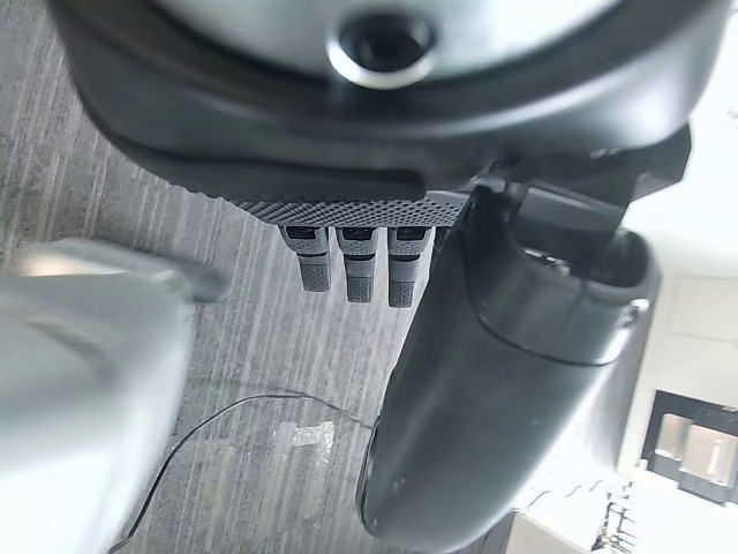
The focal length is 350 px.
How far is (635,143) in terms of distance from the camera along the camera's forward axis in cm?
4.9

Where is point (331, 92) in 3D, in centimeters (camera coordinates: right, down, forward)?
(-0.7, -2.6, 4.6)

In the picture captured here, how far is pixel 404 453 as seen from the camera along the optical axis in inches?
2.84

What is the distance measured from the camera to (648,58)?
0.039 meters

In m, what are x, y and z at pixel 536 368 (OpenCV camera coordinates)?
(0.025, 0.013, 0.058)

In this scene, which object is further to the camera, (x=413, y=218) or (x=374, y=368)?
(x=374, y=368)

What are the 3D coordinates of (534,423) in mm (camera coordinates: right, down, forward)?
(26, 24, 62)

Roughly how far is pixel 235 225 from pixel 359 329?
36.4 centimetres

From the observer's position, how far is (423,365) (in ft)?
0.215

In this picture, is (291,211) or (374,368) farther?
(374,368)

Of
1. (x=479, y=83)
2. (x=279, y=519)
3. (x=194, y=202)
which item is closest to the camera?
(x=479, y=83)

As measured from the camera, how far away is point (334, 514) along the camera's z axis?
0.874m

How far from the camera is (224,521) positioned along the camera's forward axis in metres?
0.678

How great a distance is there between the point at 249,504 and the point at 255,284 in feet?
1.488

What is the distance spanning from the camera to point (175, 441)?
1.944ft

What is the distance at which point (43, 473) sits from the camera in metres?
0.172

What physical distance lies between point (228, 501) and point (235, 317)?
36.5cm

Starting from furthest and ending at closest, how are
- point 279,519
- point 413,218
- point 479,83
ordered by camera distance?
point 279,519
point 413,218
point 479,83

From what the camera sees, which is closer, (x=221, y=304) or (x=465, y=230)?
(x=465, y=230)

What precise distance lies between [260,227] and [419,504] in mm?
625

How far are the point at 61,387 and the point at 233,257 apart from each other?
0.432 meters

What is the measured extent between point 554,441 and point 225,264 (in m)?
0.625

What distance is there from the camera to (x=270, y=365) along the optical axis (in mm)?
692
